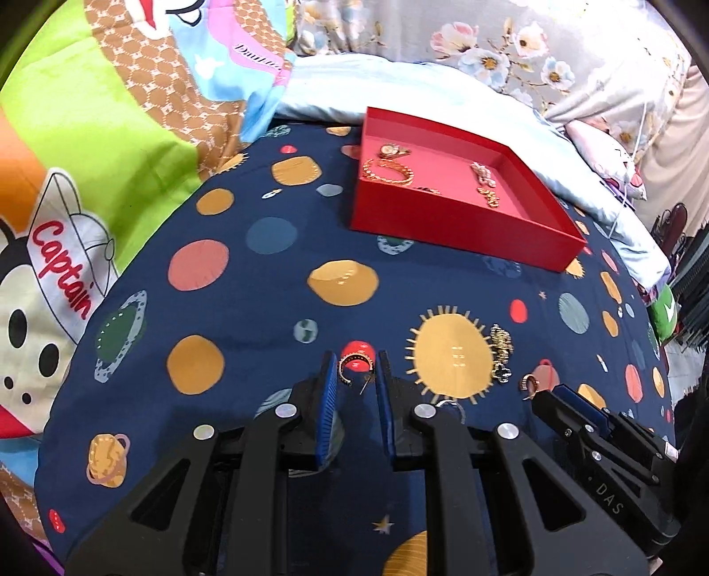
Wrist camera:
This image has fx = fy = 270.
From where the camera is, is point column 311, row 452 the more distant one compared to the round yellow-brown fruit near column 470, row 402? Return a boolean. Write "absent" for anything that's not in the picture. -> absent
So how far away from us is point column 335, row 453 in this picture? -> 0.122 m
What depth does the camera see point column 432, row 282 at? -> 0.202 m
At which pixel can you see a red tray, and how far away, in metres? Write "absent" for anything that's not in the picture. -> column 461, row 231, 0.213 m
